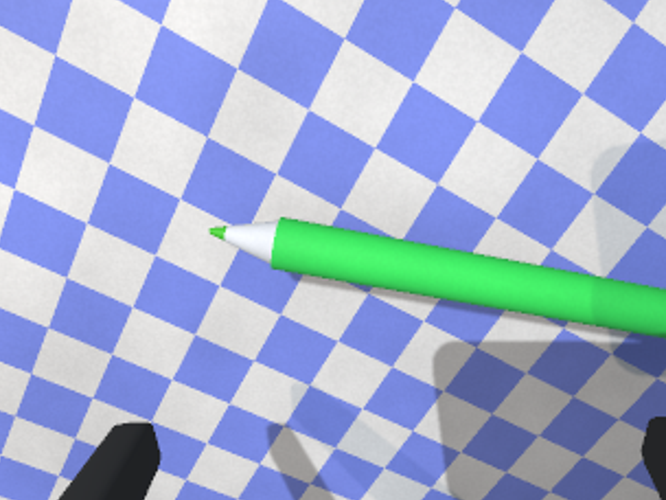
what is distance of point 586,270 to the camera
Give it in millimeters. 124
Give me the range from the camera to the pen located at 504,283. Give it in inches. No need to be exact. 5
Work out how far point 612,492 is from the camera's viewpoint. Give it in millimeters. 150
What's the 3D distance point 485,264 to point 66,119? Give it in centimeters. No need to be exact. 9
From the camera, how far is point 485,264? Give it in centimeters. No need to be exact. 12
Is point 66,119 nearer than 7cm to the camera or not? no
